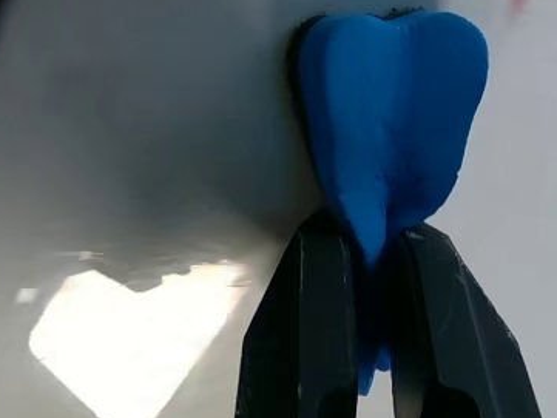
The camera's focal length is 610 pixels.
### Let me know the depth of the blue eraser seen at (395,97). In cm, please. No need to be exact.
11

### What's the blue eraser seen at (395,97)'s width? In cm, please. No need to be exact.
3

